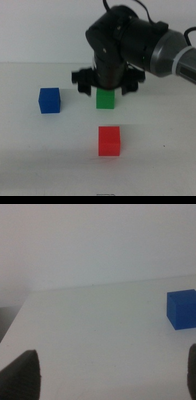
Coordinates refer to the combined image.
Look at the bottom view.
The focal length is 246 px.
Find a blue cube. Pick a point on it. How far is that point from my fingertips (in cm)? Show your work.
Where the fingertips would meet: pixel (116, 366), depth ≈ 11.9 cm
Blue cube: pixel (186, 310), depth ≈ 42.0 cm
Forward = object depth - fingertip depth = 42.0 - 11.9 = 30.1 cm
Right of the fingertips ≈ 12.9 cm
Down from the fingertips ≈ -1.8 cm
Distance = sqrt(forward^2 + right^2 + down^2) = sqrt(30.1^2 + 12.9^2 + (-1.8)^2) = 32.8 cm
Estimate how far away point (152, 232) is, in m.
0.592
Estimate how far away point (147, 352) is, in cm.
39.4
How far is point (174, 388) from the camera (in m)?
0.322
